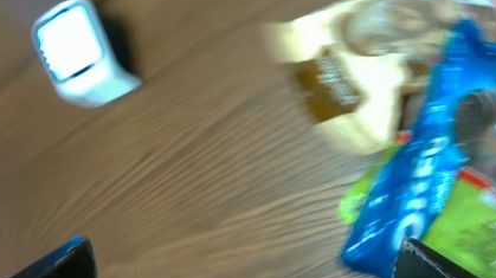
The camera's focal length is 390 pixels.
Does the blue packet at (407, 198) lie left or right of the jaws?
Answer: My answer: right.
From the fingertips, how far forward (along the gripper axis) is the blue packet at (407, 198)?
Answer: Roughly 15.3 cm.
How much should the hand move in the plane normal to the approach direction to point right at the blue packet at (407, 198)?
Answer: Shift 11.7 cm right and 9.4 cm down.
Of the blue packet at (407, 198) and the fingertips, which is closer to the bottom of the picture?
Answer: The fingertips are closer to the bottom edge than the blue packet at (407, 198).
